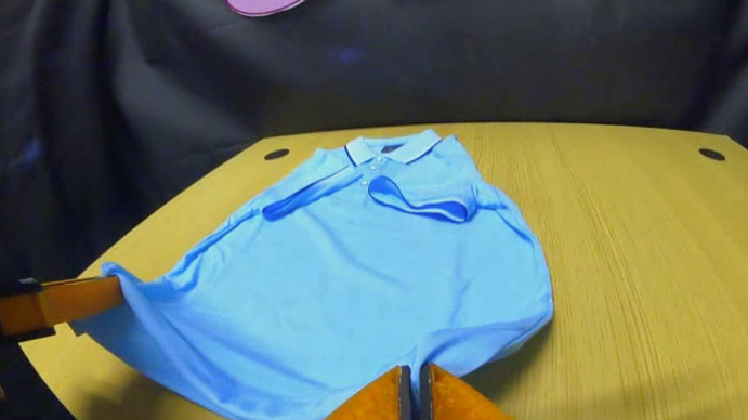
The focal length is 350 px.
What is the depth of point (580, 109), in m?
0.618
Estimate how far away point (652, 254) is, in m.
0.274
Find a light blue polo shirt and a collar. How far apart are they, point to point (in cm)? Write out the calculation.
Light blue polo shirt: at (371, 271), depth ≈ 31.0 cm
Collar: at (366, 146), depth ≈ 56.8 cm
Offset across the image ≈ 20.1 cm
Depth offset = 56.8 - 31.0 = 25.8 cm
Total distance = √(offset across the image² + depth offset²) = √(20.1² + 25.8²) = 32.7 cm
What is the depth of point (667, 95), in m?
0.546
